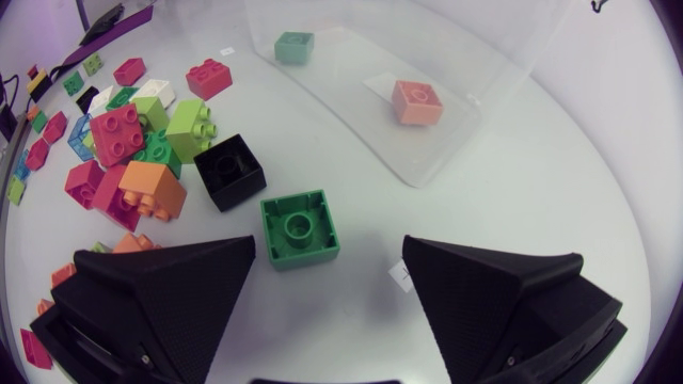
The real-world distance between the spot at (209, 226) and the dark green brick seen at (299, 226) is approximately 6 cm.
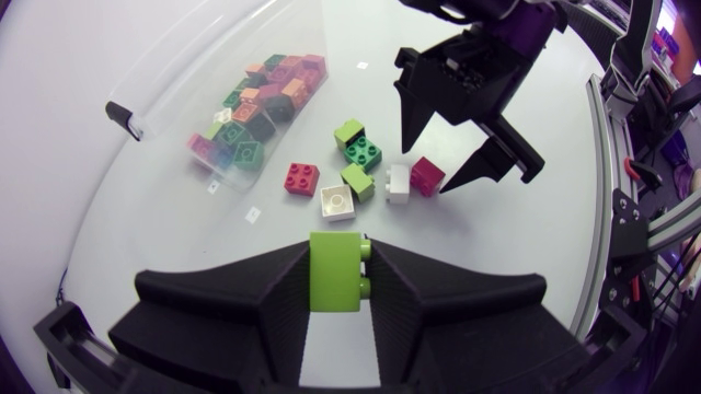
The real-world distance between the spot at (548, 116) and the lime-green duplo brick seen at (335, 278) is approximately 40 cm.
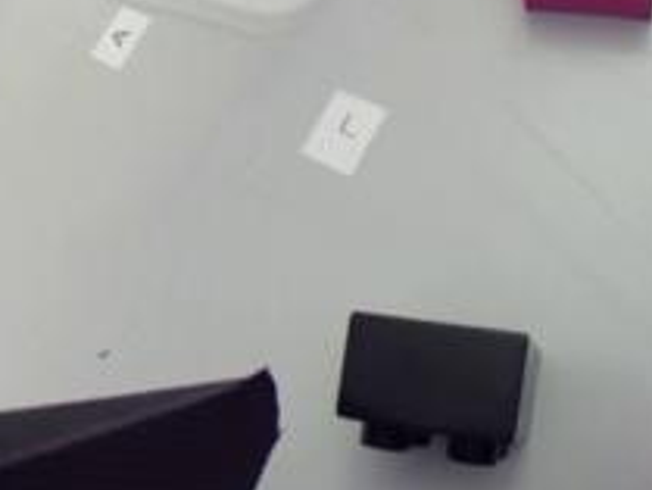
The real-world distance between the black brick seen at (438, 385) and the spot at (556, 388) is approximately 4 cm.
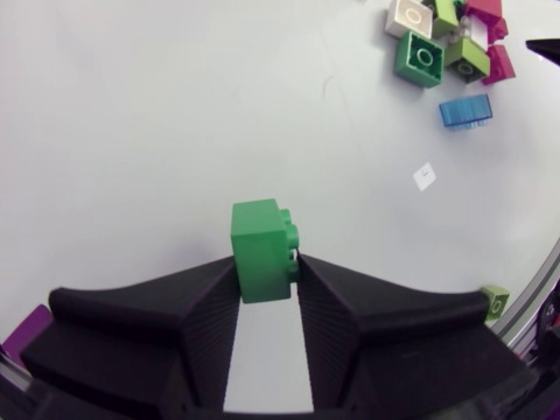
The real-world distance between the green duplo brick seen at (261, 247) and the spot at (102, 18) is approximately 24 cm.
